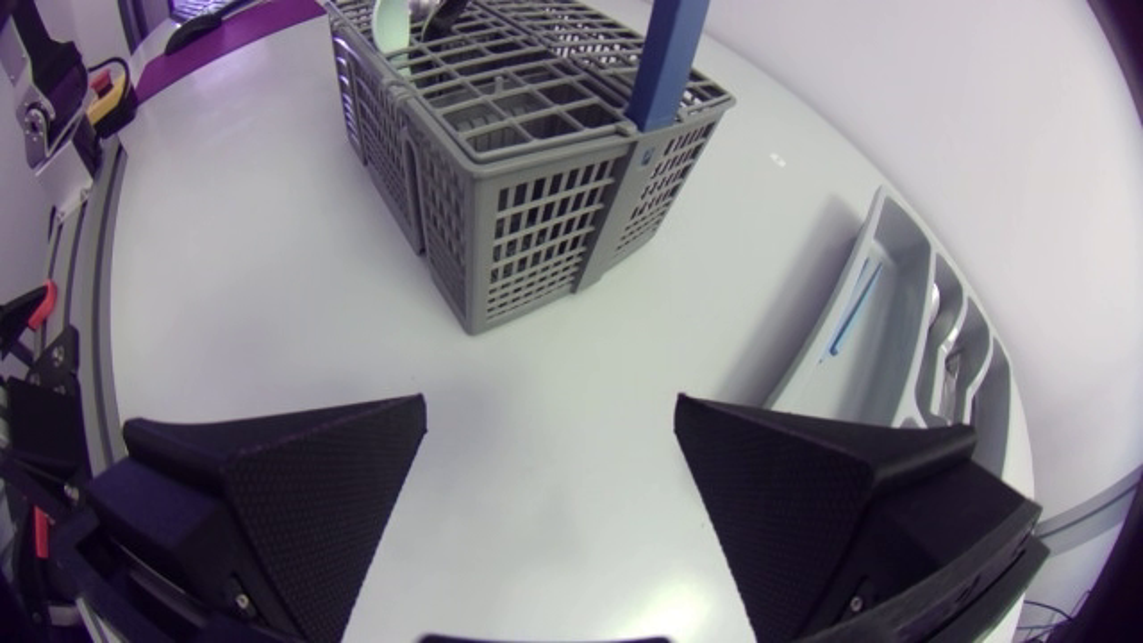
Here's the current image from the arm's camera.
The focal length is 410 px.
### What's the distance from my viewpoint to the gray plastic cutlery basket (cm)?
11.3 centimetres

